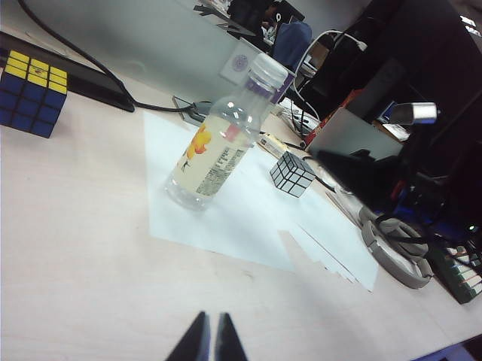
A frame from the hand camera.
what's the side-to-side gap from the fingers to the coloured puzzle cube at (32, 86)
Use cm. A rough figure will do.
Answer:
Probably 20 cm to the left.
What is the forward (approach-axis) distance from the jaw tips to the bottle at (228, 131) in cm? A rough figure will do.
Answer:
About 30 cm.
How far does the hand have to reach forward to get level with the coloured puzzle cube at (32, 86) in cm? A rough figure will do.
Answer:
Approx. 27 cm.
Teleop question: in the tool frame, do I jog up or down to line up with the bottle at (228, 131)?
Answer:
It's down in the gripper's frame.
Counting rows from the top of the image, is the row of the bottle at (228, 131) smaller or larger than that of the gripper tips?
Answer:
The row number is smaller for the bottle at (228, 131).
